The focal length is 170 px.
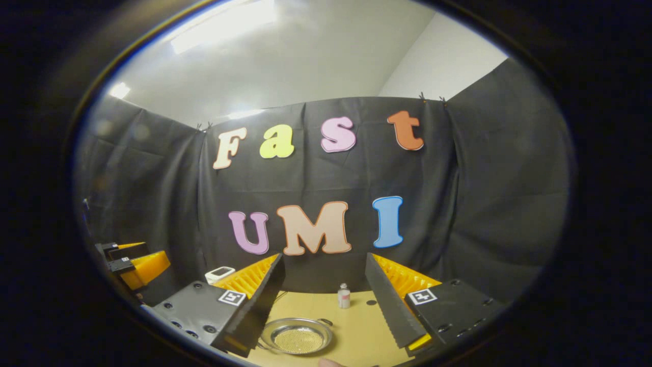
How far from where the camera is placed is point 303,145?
0.87 m

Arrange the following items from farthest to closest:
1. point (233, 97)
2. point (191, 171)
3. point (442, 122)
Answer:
point (233, 97), point (191, 171), point (442, 122)

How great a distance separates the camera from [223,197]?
2.897 feet

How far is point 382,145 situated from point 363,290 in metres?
0.95

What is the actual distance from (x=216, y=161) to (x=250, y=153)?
296 millimetres

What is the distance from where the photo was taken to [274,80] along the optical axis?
59.07 inches

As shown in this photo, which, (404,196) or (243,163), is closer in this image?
(404,196)

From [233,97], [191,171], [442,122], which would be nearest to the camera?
[442,122]

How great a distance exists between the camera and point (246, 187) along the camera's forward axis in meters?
0.87

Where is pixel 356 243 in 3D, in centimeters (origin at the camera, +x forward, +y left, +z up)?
(78.8, -15.6, -33.0)

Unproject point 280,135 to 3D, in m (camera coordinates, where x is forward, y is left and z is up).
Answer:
(0.901, 0.275, 0.352)

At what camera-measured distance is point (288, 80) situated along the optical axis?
1.55 metres

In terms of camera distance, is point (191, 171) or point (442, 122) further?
point (191, 171)

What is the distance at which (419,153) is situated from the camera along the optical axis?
797mm

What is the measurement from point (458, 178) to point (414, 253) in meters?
0.55

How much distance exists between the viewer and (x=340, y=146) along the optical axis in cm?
85.8

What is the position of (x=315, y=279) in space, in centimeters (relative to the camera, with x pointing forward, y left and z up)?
(79.0, 6.3, -59.3)

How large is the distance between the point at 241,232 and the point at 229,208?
0.18m

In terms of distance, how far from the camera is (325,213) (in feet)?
2.67

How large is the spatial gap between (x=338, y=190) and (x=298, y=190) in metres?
0.21

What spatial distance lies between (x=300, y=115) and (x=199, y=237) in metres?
1.18

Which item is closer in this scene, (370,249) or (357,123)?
(370,249)

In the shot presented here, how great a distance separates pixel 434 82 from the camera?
0.80m
